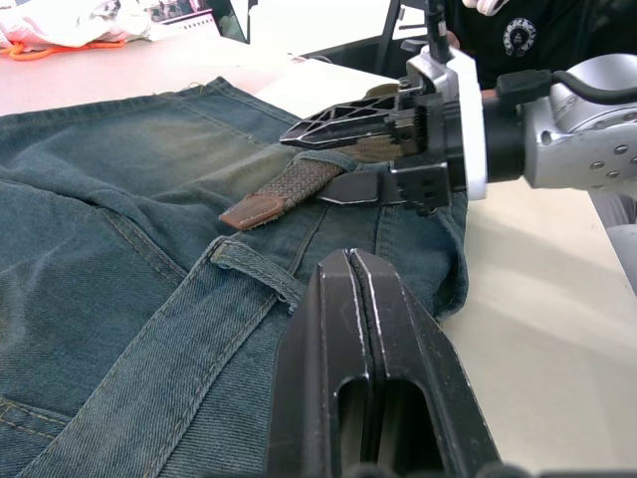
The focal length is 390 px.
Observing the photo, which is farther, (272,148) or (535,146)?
(272,148)

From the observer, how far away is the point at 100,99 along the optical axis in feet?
1.360

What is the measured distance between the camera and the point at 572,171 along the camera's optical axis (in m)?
0.198

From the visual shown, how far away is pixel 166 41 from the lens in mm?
621

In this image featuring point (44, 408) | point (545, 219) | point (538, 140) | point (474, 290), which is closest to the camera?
point (44, 408)

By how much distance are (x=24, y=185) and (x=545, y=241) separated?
0.374 m

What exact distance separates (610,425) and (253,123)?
37.2 centimetres

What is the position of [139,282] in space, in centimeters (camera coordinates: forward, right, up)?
(20.6, -9.5, -2.3)

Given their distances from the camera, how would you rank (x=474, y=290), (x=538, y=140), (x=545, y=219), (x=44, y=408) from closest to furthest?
(x=44, y=408) < (x=538, y=140) < (x=474, y=290) < (x=545, y=219)

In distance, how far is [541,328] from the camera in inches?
9.04

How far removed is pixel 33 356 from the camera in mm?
171

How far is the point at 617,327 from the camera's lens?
236 mm

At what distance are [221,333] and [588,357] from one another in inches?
7.88

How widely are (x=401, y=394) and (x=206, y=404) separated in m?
0.118

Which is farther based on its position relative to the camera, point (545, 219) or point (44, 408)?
point (545, 219)

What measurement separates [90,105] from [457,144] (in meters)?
0.347

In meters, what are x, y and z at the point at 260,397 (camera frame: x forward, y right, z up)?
(0.159, -0.024, -0.065)

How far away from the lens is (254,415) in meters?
0.155

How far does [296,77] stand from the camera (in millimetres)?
559

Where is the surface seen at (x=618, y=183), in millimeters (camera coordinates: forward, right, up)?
(201, 156, 28)

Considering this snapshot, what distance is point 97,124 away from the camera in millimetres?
355

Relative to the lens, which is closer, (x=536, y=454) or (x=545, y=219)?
(x=536, y=454)

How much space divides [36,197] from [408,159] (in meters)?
0.231
